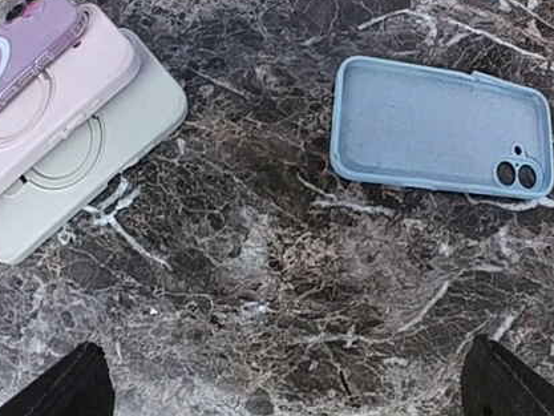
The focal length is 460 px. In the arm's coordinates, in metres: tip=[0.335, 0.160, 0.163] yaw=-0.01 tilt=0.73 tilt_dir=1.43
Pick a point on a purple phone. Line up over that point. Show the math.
Purple phone: pixel (43, 21)
Going straight down, the gripper lands at: (257, 312)
Offset right in the image ≈ -0.133 m
Offset up in the image ≈ 0.162 m
Image right, in the arm's axes = (cos(yaw), sin(yaw)) = (cos(-0.01), sin(-0.01)) = (1.000, -0.010)
Image up, in the arm's axes = (-sin(yaw), cos(yaw)) = (0.010, 1.000)
Move = offset right × image right + offset up × image up = -0.133 × (1.000, -0.010) + 0.162 × (0.010, 1.000) = (-0.131, 0.163) m
New position = tip + move = (0.335, 0.160) + (-0.131, 0.163) = (0.204, 0.323) m
Length of the move = √((-0.131)² + 0.163²) = 0.209 m
Lined up before moving (within 0.02 m)? 0.209 ≥ 0.02, so no
